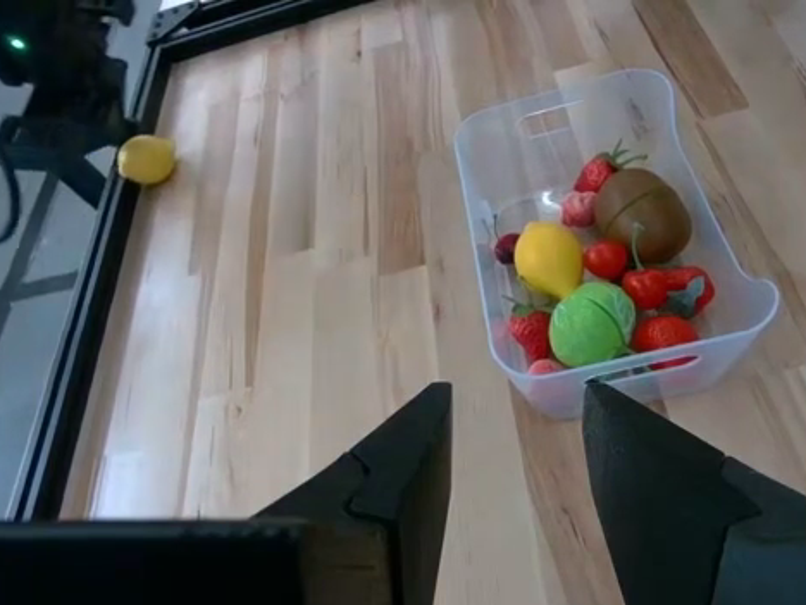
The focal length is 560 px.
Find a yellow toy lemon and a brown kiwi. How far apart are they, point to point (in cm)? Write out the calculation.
Yellow toy lemon: at (548, 247), depth ≈ 34.5 cm
Brown kiwi: at (636, 197), depth ≈ 33.3 cm
Difference across the image ≈ 5.9 cm
Depth difference = 34.5 − 33.3 = 1.2 cm
Total distance = √(difference across the image² + depth difference²) = √(5.9² + 1.2²) = 6.0 cm
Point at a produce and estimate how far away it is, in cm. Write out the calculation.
Location: (595, 312)
Edges: (551, 324), (632, 324)
Apparent span = 632 − 551 = 81 px
Actual span ≈ 4.4 cm
Depth = focal length × actual span / apparent span = 560 × 4.4 / 81 = 30.4 cm
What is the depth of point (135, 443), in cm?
38.6
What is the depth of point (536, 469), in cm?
31.9
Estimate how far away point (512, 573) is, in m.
0.29
